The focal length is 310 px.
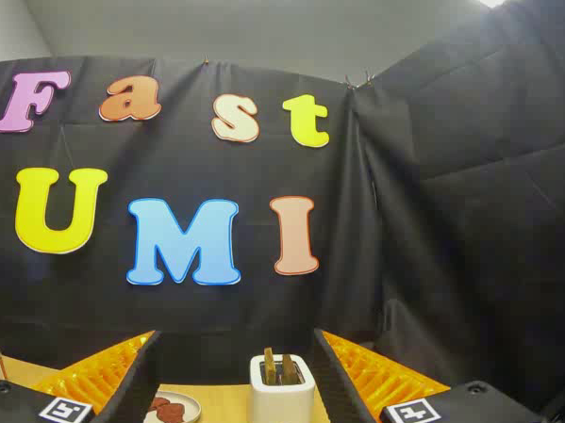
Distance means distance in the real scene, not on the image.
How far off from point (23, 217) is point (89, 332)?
1.621ft

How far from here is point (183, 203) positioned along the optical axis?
1003mm

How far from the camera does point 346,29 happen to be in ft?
7.947

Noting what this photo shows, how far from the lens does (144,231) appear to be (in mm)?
920

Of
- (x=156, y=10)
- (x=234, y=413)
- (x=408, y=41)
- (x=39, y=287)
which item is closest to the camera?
(x=234, y=413)

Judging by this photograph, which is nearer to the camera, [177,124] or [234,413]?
[234,413]

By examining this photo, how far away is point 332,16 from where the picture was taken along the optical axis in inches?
89.11

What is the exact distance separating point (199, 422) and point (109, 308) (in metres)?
0.516

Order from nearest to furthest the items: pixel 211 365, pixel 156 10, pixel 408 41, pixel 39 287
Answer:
pixel 39 287 → pixel 211 365 → pixel 156 10 → pixel 408 41

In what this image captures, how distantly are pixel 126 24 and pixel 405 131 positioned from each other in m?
2.967

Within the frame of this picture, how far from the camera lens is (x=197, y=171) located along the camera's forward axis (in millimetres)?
1058

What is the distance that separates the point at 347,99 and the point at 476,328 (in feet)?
4.323

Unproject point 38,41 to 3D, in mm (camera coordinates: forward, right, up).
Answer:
(2034, -2690, 2253)

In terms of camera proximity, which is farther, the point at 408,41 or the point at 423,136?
the point at 408,41

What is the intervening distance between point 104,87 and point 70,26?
8.218ft

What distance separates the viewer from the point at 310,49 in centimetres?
275.4

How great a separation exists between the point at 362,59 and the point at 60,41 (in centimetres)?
348.9

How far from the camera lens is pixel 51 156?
0.837 m

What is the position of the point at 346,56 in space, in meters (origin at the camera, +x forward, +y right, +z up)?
(2.809, 0.750, 1.875)

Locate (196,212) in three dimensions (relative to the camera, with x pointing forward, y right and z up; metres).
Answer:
(1.014, -0.294, -0.004)

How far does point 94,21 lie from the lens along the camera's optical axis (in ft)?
6.798

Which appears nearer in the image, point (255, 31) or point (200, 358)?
point (200, 358)

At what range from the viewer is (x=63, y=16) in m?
1.862
